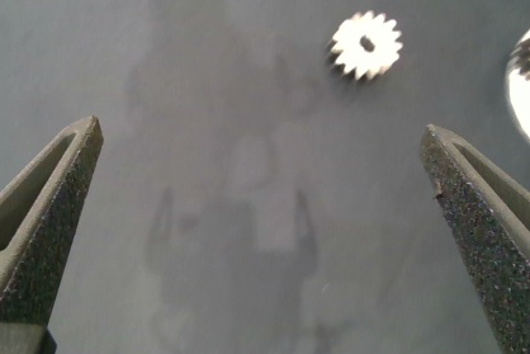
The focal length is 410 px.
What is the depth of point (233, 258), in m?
0.329
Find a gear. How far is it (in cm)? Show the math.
Position in the image: (367, 47)
Opposite edges: (344, 22), (389, 67)
Span in pixels = √((389 − 344)² + (67 − 22)²) = 64 px
Real span ≈ 4.9 cm
Distance = focal length × real span / span in pixels = 410 × 4.9 / 64 = 31.4 cm
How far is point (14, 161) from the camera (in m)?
0.333
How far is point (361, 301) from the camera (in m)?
0.327
